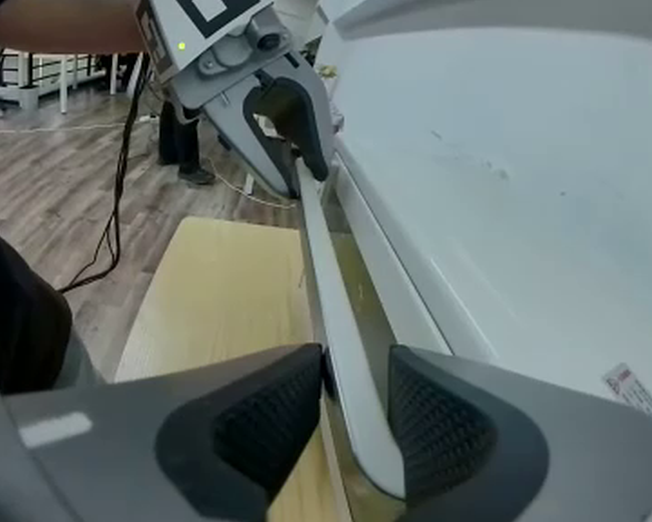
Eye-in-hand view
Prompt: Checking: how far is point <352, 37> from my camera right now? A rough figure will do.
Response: It's roughly 181 centimetres from the lens.

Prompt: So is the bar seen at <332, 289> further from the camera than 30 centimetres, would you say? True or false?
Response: false

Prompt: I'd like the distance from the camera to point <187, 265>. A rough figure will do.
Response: Roughly 45 centimetres.

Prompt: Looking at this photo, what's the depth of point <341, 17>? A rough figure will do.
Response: 169 centimetres.

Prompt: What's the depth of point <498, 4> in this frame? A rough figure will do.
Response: Maybe 43 centimetres.

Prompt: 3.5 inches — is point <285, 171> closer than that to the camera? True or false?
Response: false

